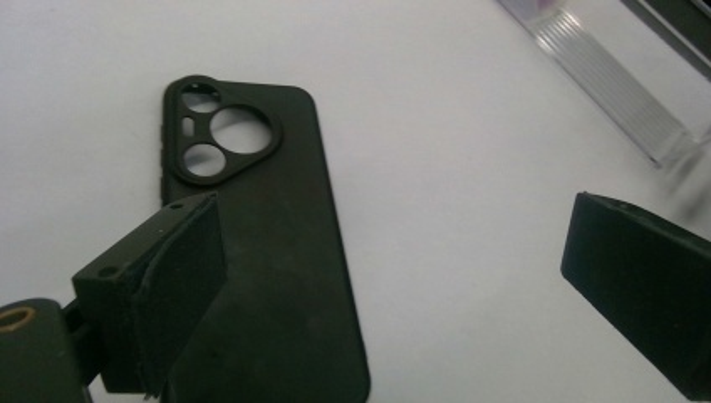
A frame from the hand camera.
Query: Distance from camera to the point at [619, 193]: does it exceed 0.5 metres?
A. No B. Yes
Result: A. No
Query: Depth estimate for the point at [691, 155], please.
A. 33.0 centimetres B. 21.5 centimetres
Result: A. 33.0 centimetres
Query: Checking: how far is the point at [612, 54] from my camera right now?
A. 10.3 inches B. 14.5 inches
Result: B. 14.5 inches
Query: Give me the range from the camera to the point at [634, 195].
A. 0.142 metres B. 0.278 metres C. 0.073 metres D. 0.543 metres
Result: B. 0.278 metres
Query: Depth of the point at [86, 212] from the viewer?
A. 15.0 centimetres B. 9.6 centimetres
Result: A. 15.0 centimetres
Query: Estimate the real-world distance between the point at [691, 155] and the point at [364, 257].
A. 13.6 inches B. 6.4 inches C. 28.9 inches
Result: A. 13.6 inches
